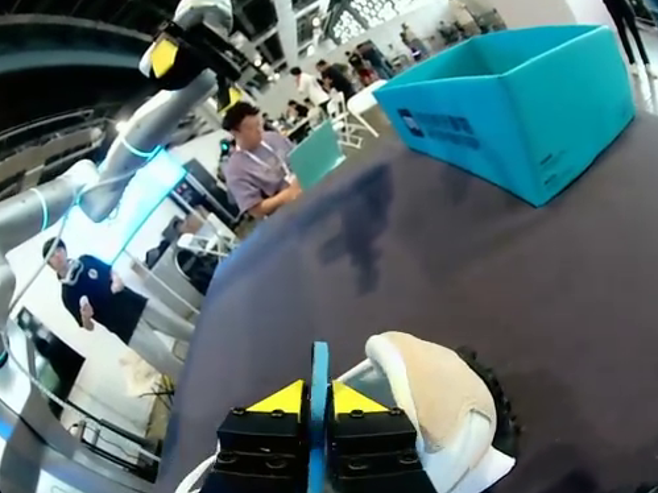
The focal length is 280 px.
### Give me the range from the camera to point (413, 73). Tell me briefly.
About 1.5 feet from the camera.

### Give me the range from the camera to point (359, 95). Tell me briefly.
About 6.4 feet from the camera.

### Give me the range from the camera to point (193, 183). Tell me briefly.
About 13.7 feet from the camera.

### Give me the range from the camera to point (95, 230). Tell me briefly.
About 5.6 feet from the camera.

